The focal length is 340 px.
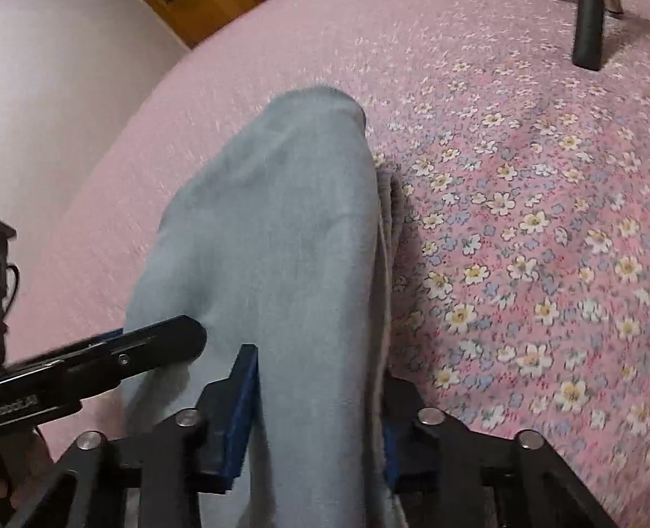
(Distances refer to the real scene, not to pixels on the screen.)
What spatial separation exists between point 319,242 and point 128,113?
8.555ft

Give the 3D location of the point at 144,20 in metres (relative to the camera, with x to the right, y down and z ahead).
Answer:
(-1.599, -2.239, 2.163)

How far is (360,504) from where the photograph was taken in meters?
0.074

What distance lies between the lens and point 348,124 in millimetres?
137

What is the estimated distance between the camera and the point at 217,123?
361mm

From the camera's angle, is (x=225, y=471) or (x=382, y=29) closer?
(x=225, y=471)

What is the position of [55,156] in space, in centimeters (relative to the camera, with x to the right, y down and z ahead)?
(-159.1, -65.6, 146.8)

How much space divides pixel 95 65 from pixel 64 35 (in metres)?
0.381

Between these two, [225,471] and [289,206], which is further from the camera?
[289,206]

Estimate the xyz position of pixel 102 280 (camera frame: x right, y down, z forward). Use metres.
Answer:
(-0.252, 0.018, 0.325)

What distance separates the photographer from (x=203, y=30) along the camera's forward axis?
2575mm

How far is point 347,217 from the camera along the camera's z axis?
0.114 m

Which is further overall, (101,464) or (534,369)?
(534,369)

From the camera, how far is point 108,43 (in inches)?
71.97

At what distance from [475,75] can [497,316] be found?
0.534 feet

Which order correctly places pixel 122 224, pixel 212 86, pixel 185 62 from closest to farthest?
pixel 122 224, pixel 212 86, pixel 185 62

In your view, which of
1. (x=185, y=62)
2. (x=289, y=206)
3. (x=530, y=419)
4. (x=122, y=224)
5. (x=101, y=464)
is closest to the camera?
(x=101, y=464)

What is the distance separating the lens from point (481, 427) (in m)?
0.094

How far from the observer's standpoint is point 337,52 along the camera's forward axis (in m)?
0.304

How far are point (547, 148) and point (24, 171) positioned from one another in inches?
84.78

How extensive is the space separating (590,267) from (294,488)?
0.410ft

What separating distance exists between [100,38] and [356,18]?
2.679 m

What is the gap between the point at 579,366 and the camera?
0.086 metres
